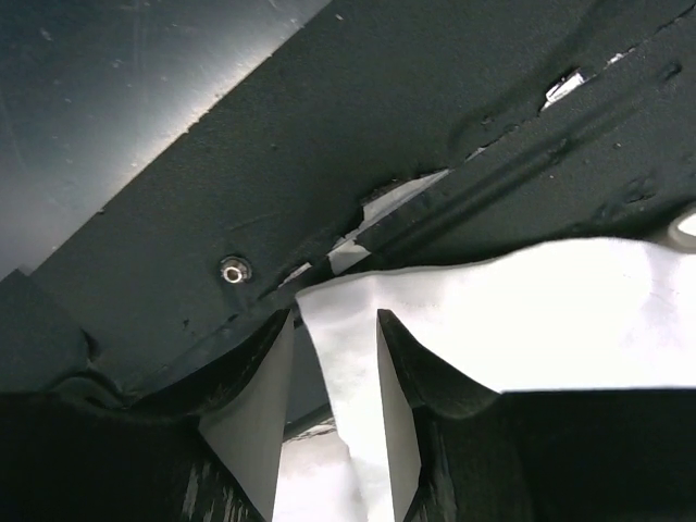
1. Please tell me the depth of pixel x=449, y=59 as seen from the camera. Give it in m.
About 0.127 m.
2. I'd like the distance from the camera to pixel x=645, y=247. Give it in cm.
About 14.4 cm.
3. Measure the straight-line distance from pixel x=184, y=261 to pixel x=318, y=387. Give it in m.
About 0.076 m.
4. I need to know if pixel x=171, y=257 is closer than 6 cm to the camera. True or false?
False.
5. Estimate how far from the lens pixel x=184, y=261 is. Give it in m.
About 0.157 m.
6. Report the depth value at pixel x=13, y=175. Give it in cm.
About 14.7 cm.
